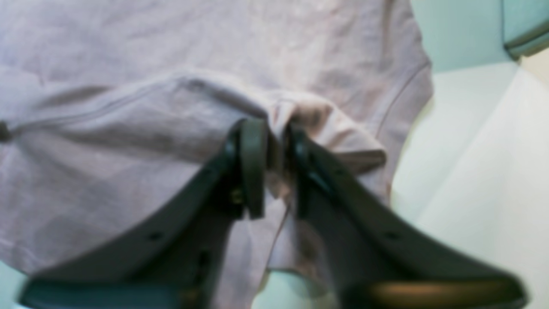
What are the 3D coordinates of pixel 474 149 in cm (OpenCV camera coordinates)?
(15.7, -0.4, 18.4)

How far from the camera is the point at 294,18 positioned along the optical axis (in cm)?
17.4

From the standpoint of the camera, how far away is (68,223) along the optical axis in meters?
0.135

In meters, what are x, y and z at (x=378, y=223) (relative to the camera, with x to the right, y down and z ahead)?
(0.027, 0.018, 0.062)

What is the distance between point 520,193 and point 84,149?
31.6 cm

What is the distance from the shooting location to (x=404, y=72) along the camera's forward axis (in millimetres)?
173

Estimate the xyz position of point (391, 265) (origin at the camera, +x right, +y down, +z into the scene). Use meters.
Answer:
(0.025, 0.024, 0.051)

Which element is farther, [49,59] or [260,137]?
[49,59]

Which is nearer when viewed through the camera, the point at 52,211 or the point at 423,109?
the point at 52,211

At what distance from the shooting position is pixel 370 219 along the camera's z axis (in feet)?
0.205

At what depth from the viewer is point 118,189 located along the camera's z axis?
140 millimetres

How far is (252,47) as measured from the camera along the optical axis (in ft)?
0.551

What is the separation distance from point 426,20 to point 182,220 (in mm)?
232

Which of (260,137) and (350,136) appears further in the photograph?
(350,136)

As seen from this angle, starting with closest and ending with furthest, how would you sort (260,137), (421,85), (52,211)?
(260,137), (52,211), (421,85)

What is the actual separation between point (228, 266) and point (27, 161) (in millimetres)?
135

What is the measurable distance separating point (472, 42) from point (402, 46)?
70 mm

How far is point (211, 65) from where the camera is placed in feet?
0.536

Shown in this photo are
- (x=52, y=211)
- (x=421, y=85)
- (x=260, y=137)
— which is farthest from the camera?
(x=421, y=85)

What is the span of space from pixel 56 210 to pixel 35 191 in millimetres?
16

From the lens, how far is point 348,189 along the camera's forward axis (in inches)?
2.93

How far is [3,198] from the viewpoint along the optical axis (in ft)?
0.438

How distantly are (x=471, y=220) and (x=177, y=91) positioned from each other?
230mm
